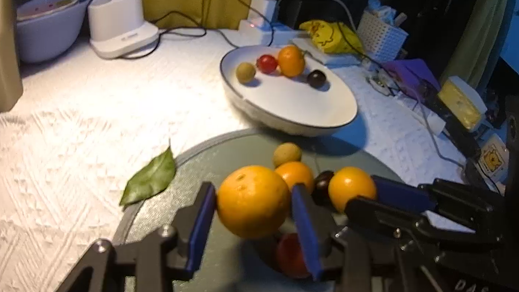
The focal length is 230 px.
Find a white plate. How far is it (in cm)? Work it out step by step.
Pixel: (285, 103)
Edge pixels: (219, 67), (356, 115)
Apparent span = √((356 − 219)² + (115 − 67)²) = 145 px
Physical span ≈ 16.9 cm
Distance from the camera = focal length × physical span ÷ apparent span = 230 × 16.9 ÷ 145 = 26.8 cm
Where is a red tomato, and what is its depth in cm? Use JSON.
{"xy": [289, 253], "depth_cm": 12.0}
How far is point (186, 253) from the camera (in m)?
0.071
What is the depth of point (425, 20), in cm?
70.8
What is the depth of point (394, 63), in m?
0.427
